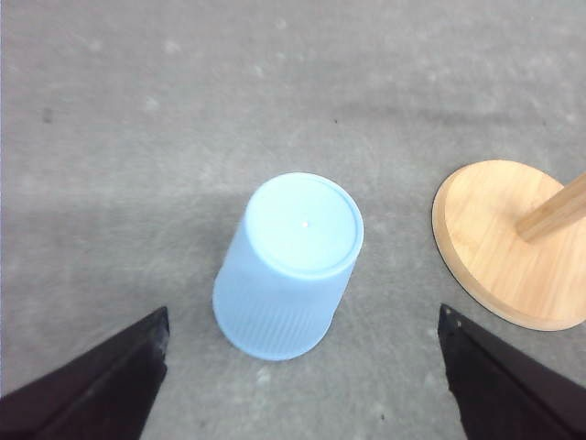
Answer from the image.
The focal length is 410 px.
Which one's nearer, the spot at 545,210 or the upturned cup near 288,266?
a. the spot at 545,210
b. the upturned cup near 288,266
b.

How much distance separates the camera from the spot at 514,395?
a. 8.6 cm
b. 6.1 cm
a.

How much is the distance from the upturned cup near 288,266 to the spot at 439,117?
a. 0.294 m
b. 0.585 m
a.

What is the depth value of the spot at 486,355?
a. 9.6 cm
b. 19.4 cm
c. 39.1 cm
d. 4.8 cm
a.

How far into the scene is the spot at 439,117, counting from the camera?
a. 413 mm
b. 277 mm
a.

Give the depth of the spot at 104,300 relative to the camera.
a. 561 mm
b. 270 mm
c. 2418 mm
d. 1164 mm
b.

